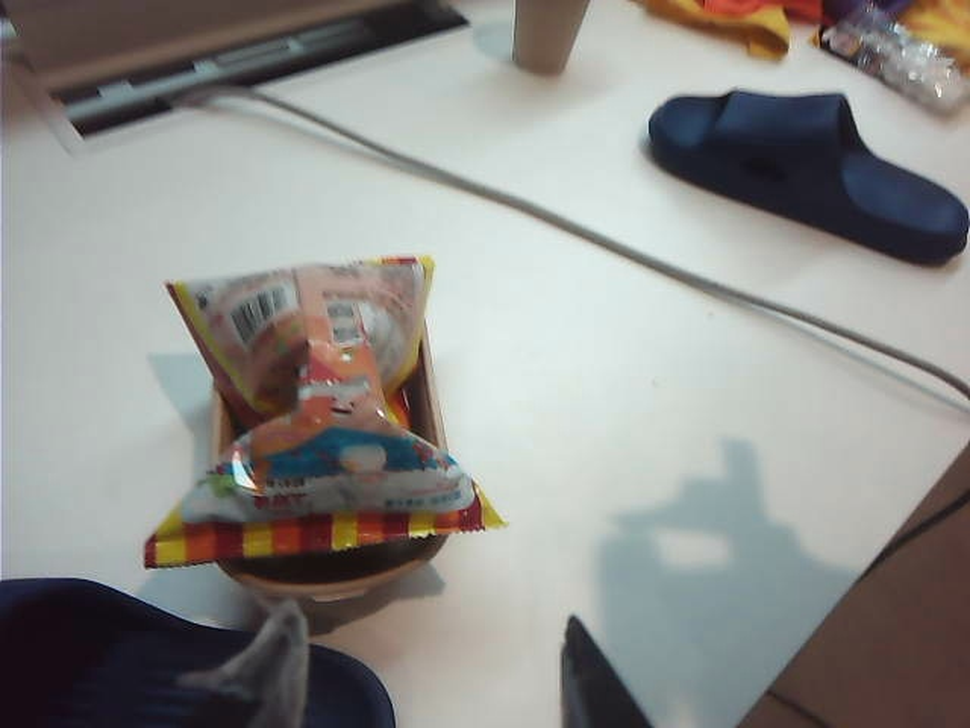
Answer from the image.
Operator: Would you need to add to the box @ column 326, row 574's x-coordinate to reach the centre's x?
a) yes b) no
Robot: a
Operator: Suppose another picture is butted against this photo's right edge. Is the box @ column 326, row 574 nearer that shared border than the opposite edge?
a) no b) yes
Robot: a
